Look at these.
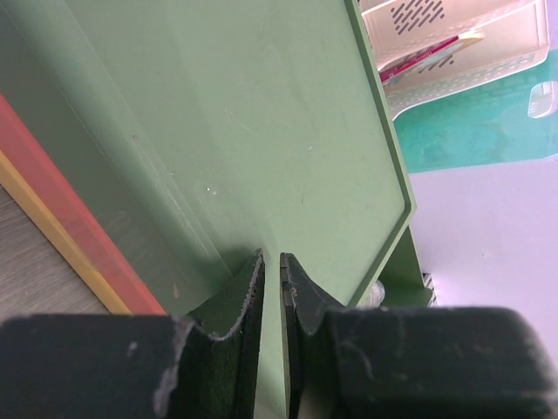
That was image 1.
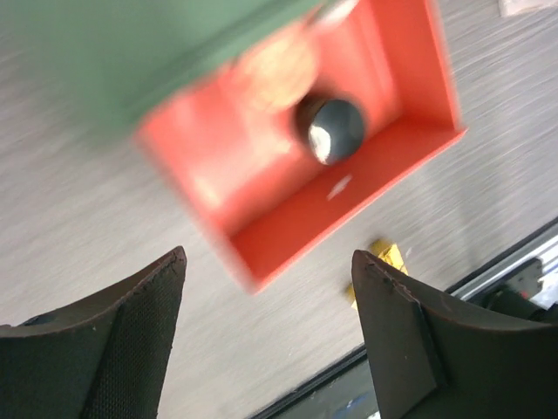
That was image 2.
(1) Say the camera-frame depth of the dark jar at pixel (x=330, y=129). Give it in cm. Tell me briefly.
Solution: It's roughly 23.1 cm from the lens.
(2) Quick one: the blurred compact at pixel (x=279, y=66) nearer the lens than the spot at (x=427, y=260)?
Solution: yes
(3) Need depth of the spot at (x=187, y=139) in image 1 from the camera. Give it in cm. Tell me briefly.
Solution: About 13.0 cm.
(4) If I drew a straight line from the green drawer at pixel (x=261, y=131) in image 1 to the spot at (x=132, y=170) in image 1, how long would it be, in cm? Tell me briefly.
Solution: They're about 6.6 cm apart.
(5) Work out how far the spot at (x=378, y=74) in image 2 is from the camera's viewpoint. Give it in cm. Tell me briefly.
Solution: It's roughly 26.1 cm from the lens.
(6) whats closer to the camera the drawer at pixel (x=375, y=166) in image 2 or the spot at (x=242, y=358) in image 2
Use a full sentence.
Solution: The closer one is the drawer at pixel (x=375, y=166) in image 2.
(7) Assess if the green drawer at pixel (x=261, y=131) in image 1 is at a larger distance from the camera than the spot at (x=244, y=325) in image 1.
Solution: yes
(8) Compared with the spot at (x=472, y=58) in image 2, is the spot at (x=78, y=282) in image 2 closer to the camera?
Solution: yes
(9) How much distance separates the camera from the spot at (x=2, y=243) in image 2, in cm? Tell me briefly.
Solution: It's about 27.4 cm away.
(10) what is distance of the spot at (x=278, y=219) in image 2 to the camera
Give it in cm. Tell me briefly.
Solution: I'd estimate 25.2 cm.
